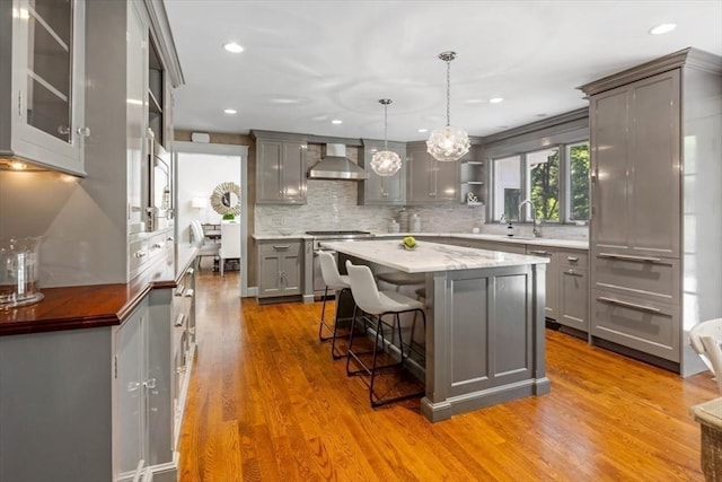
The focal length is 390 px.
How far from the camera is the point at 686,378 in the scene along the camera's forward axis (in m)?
2.90

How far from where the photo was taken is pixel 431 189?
621 centimetres

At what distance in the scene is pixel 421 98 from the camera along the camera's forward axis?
398 centimetres

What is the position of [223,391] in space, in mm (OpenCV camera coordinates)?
(-940, 1029, 2678)

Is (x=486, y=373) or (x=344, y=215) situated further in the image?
(x=344, y=215)

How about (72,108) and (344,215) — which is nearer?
(72,108)

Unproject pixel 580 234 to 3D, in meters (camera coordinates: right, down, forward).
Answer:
(2.60, -0.08, 4.63)

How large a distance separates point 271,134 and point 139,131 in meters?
3.60

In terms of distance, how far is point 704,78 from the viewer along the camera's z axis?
301cm

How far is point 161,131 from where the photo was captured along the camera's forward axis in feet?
9.48

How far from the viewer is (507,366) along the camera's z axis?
8.37 feet

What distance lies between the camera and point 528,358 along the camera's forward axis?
262cm

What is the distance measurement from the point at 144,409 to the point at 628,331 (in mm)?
3582

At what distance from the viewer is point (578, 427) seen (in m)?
2.21

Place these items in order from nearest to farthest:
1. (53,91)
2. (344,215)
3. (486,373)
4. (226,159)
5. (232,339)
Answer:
1. (53,91)
2. (486,373)
3. (232,339)
4. (344,215)
5. (226,159)

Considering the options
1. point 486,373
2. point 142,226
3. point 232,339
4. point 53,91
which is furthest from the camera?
point 232,339

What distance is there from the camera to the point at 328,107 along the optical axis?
430 cm

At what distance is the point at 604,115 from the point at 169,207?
3.82 m

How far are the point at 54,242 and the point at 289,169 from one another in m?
4.07

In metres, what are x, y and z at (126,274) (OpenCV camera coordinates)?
(-1.05, 0.15, 1.75)

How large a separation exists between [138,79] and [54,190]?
2.25 feet

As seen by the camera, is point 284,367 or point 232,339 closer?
point 284,367

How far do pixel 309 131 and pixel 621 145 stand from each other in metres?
3.72
